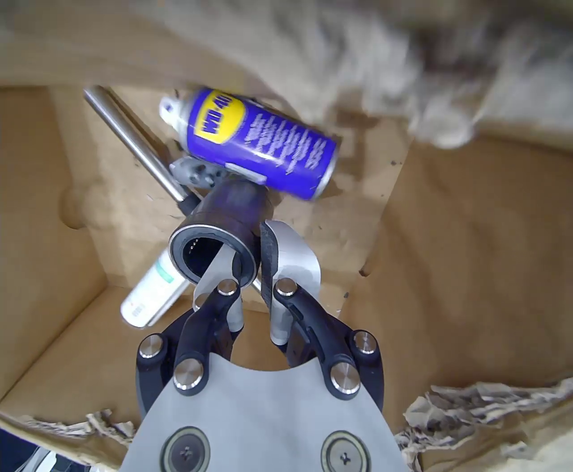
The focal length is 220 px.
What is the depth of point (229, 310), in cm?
8.2
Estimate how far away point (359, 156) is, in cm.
16.4
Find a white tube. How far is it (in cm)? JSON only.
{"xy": [153, 290], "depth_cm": 18.4}
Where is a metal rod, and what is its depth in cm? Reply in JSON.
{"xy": [130, 138], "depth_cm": 16.0}
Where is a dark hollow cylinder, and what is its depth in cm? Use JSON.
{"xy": [224, 224], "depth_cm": 10.5}
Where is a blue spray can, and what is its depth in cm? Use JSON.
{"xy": [262, 144], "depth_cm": 12.4}
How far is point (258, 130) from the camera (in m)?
0.123
